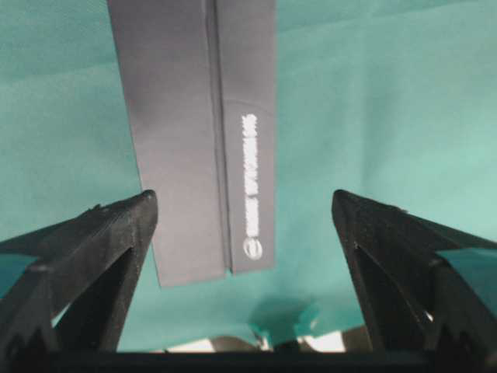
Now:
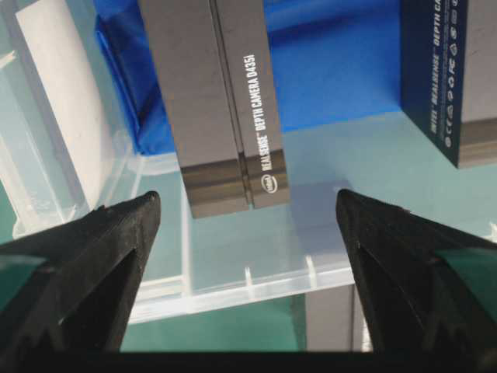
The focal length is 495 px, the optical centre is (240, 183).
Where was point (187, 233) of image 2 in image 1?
out of view
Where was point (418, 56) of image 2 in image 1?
out of view
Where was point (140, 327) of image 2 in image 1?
out of view
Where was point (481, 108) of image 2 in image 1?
out of view
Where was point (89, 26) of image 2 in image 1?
out of view
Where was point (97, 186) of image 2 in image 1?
out of view
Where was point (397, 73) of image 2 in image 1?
out of view
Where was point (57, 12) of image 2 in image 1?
out of view
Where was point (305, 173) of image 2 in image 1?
out of view
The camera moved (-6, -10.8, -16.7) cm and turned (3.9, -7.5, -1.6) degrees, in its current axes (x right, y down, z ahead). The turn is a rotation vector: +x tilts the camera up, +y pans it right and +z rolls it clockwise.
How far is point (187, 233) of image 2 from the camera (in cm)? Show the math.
Match in image 1: out of view, so can't triangulate
Depth by eye ≈ 27.7 cm
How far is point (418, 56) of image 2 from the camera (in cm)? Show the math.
Match in image 1: out of view, so can't triangulate
Depth by eye ≈ 29.3 cm
